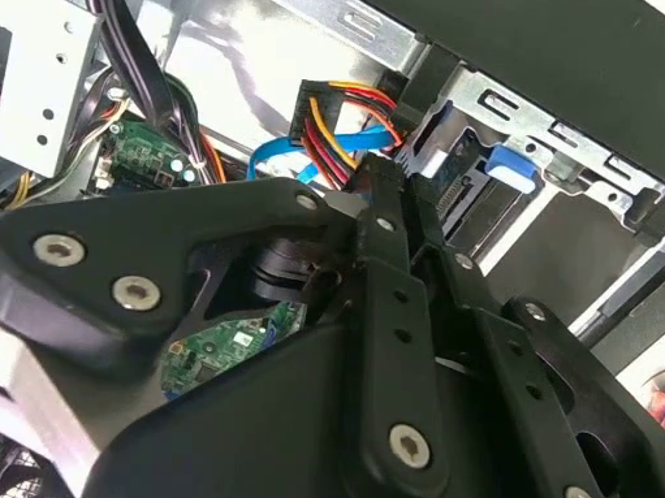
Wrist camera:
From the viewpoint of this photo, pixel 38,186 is 34.3 centimetres away.
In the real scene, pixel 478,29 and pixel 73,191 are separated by 31.6 centimetres, point to point.
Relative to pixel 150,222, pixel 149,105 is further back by 12.4 centimetres.
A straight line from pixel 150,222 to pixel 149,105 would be 14.3 centimetres long.
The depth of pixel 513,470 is 7.6 centimetres.
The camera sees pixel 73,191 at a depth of 36.1 centimetres.
